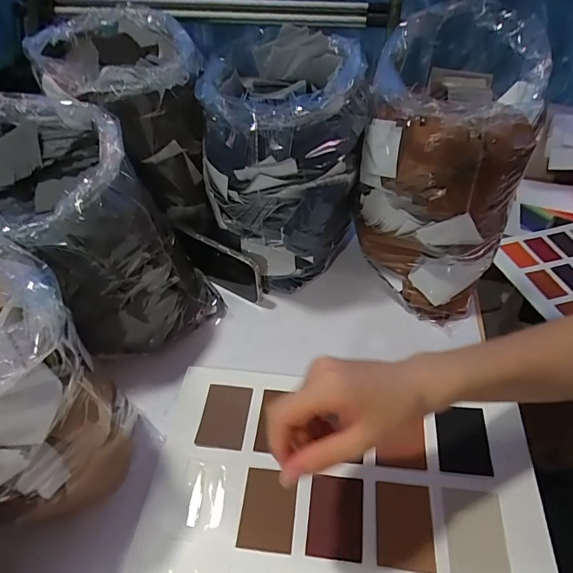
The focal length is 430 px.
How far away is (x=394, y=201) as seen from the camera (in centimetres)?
45.4

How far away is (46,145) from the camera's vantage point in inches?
16.62

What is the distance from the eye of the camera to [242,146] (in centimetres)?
40.3

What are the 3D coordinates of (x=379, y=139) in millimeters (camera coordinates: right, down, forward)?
(95, -151, 435)

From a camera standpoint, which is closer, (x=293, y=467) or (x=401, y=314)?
(x=293, y=467)

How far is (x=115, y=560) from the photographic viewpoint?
366 mm

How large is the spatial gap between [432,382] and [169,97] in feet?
1.28

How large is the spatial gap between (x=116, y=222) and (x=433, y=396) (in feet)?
1.01

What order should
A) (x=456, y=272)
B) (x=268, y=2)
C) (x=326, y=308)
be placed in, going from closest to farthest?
(x=456, y=272), (x=326, y=308), (x=268, y=2)

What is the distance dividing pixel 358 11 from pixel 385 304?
0.77 m

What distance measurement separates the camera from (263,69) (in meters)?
0.52

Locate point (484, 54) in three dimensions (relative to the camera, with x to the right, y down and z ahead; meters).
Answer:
(0.270, -0.317, 0.582)

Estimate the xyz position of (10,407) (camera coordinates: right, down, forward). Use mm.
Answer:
(-172, 75, 266)

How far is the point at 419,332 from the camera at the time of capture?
518 millimetres

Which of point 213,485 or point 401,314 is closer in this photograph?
point 213,485

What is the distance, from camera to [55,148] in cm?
42.0

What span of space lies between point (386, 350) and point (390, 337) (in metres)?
0.02

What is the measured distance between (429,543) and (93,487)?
0.29 metres

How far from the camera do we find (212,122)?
0.43 m

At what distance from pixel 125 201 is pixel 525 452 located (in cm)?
43.9

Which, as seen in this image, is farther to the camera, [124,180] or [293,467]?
[124,180]

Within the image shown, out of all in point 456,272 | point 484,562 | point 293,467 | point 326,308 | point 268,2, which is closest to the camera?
point 293,467

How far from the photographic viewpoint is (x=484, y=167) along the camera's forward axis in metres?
0.40
